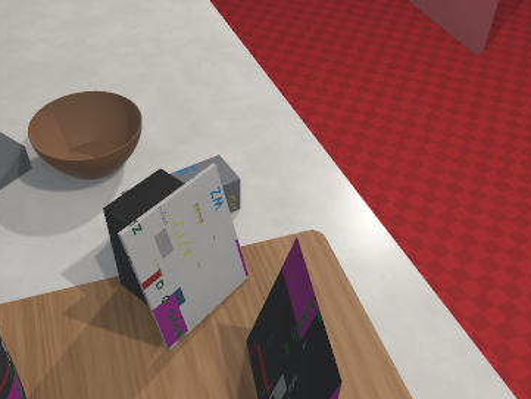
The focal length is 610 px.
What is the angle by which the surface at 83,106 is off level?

70 deg

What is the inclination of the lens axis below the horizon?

45 deg

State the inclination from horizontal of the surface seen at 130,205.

0 deg

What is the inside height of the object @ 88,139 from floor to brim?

5.5 cm

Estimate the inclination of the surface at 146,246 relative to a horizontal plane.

73 deg

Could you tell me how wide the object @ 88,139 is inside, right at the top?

12.7 cm

